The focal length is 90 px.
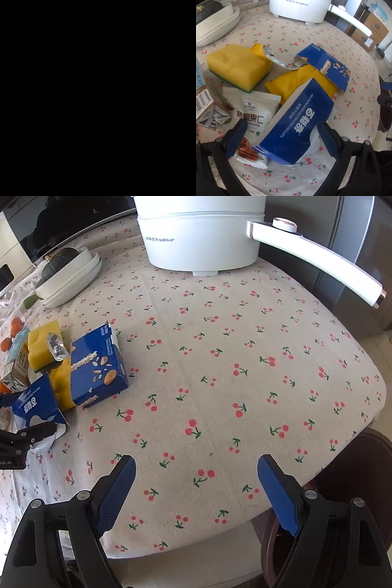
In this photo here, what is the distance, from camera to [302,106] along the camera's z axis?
87 millimetres

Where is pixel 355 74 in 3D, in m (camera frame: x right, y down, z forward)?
(0.151, -0.054, 0.183)

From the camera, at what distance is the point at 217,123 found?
8.2 cm

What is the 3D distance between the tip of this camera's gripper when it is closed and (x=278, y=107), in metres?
0.019

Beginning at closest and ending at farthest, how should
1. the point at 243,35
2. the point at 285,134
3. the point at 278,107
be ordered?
the point at 285,134 → the point at 278,107 → the point at 243,35

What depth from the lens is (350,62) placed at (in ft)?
0.655

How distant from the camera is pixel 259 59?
106 mm

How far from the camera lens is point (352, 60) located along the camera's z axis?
0.208 m

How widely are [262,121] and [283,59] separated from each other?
0.351ft

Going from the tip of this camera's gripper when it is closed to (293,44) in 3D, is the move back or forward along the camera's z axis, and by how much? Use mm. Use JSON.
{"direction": "forward", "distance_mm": 40}

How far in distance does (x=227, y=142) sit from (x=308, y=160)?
10.8 centimetres

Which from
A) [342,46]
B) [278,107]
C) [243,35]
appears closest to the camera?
[278,107]

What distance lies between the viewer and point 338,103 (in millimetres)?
139

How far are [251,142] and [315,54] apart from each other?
0.523 ft

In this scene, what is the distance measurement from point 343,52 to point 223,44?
0.309 meters

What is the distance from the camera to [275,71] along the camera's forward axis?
14.1 centimetres

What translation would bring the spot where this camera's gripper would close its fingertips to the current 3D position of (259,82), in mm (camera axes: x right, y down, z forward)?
(-34, -54, 0)

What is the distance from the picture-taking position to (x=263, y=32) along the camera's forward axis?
0.560ft

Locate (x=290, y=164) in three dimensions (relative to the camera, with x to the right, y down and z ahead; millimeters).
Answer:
(-1, 63, 71)

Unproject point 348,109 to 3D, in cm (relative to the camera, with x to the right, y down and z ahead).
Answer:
(9.5, 2.0, 14.0)

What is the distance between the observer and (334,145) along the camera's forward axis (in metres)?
0.070

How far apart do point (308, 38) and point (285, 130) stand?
220 mm

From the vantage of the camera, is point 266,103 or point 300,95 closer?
point 300,95

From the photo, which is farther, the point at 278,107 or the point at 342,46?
the point at 342,46

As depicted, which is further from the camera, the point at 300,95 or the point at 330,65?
the point at 330,65

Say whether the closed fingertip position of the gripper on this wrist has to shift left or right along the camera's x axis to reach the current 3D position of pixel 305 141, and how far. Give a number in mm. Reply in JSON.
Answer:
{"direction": "right", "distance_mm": 29}

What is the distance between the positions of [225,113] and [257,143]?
58 millimetres
